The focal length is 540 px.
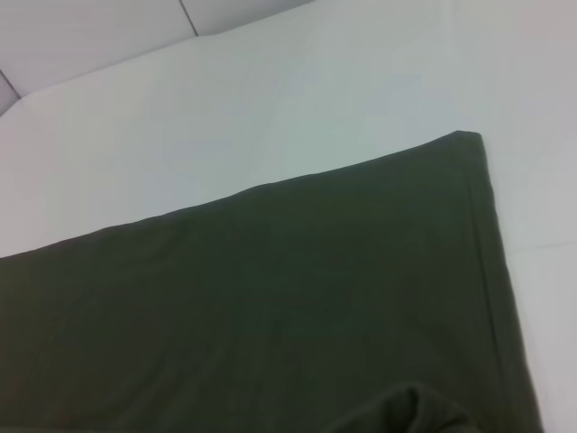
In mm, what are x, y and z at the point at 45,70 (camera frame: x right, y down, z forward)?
(-458, -270, 1016)

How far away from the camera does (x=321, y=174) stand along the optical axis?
17.63 inches

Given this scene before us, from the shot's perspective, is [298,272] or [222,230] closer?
[298,272]

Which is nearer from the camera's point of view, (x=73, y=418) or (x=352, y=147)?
(x=73, y=418)

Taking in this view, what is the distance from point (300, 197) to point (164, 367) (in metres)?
0.166

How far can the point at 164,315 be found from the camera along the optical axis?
0.384 m

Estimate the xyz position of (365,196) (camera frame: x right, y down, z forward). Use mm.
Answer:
(53, -16, 402)

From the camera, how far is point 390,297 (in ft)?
1.039

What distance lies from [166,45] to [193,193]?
526mm

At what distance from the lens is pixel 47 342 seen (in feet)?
1.362

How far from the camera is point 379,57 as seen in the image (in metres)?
0.587

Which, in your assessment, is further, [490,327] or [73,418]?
[73,418]

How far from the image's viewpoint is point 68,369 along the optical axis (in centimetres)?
38.0

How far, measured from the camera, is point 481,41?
1.727 ft

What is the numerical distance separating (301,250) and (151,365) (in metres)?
0.123

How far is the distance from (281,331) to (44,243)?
0.332 metres

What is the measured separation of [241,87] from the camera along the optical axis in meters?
0.676
